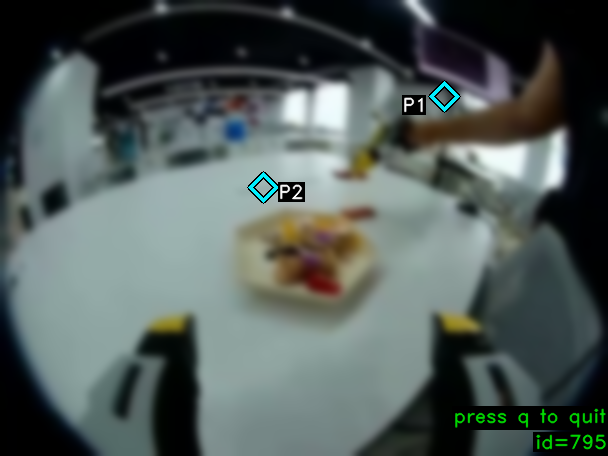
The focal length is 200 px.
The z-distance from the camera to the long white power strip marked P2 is 0.577 m.
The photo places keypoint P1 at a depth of 3.068 m.
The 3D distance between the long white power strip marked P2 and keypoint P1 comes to 5.005 m.
